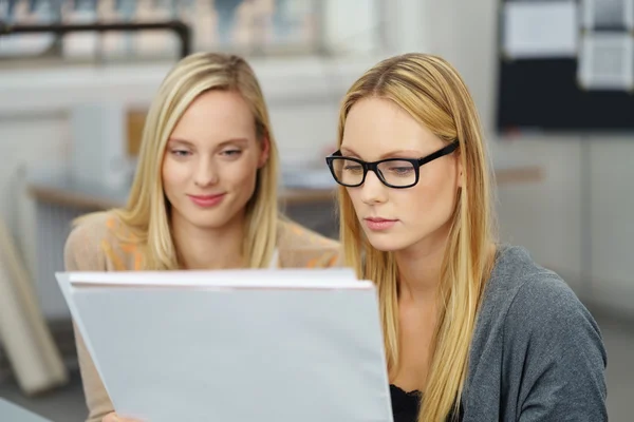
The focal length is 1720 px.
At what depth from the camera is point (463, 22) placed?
915 cm

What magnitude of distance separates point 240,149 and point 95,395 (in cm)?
55

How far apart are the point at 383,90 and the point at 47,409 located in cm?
384

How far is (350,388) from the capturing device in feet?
6.62

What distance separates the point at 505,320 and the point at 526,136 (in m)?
6.82

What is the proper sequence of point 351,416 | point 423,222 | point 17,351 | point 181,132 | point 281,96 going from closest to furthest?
point 351,416
point 423,222
point 181,132
point 17,351
point 281,96

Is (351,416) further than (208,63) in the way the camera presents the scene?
No

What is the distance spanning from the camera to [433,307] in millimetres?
2692

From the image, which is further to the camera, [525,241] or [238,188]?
[525,241]

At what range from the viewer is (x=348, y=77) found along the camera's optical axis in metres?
8.61

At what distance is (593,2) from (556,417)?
238 inches

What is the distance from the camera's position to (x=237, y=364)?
80.1 inches

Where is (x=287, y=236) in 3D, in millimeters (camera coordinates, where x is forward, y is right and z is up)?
(3516, -59, -53)

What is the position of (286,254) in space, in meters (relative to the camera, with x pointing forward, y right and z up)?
(3.46, -0.06, -0.09)

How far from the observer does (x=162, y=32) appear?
27.1ft

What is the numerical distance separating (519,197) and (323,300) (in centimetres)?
747

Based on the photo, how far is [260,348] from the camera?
6.56 ft

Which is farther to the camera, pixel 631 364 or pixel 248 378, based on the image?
pixel 631 364

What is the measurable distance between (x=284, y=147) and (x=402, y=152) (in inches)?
236

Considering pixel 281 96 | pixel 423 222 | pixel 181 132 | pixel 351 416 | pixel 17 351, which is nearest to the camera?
pixel 351 416

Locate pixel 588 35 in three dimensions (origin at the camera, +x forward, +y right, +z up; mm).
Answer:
(8155, 1283, 833)

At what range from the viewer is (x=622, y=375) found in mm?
6871

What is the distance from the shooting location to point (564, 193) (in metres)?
8.95
